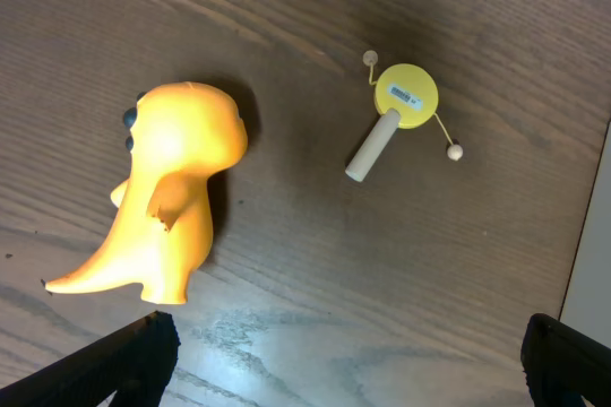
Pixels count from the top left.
Work out how much the end effector should move sideways and vertically to point at the barcode label @ (398, 92). Right: 41 mm and up: 26 mm
Determine the left-right offset of the yellow dinosaur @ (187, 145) from the fingertips. Left: 93 mm
What is the forward (approach-axis) distance from the jaw tips to the yellow dinosaur? Approximately 139 mm
